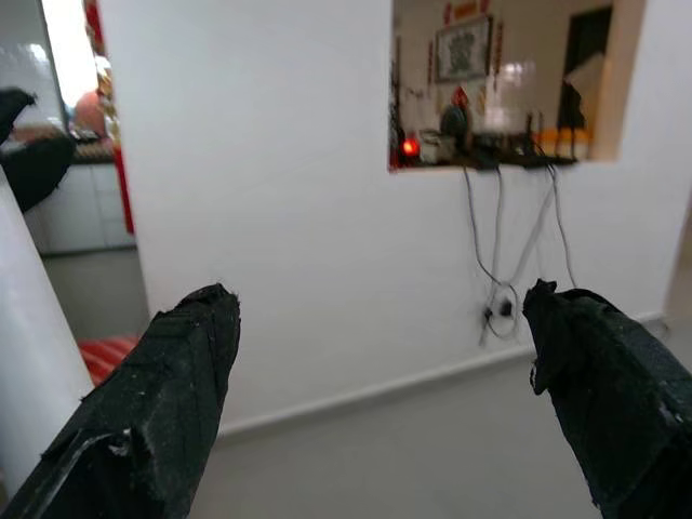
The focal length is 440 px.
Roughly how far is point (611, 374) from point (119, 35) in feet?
3.563

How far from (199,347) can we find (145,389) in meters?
0.016

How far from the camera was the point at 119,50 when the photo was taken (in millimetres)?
910

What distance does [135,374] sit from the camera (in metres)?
0.069

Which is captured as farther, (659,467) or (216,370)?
(216,370)

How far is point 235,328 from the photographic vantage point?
0.098 metres

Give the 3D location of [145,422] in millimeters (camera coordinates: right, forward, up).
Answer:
(-28, 60, -23)

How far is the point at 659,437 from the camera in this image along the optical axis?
0.204ft

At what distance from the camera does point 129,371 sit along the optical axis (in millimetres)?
70

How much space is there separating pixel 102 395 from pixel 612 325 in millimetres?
86

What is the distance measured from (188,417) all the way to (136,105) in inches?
40.53

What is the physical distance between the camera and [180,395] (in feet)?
0.229

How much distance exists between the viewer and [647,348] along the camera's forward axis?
72mm

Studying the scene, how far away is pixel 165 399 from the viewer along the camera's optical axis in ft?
0.215

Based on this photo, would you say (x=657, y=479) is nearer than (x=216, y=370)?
Yes

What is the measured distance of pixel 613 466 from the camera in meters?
0.072

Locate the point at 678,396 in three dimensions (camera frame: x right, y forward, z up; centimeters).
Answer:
(4.8, 6.3, -2.1)

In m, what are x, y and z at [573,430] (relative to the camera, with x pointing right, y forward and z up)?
(0.045, 0.086, -0.035)
